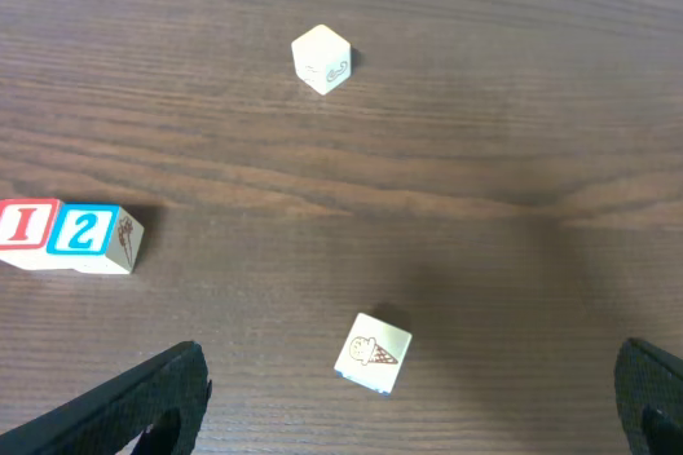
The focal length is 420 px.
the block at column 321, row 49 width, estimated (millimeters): 44
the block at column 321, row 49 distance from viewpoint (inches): 11.4
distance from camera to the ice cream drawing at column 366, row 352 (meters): 0.207
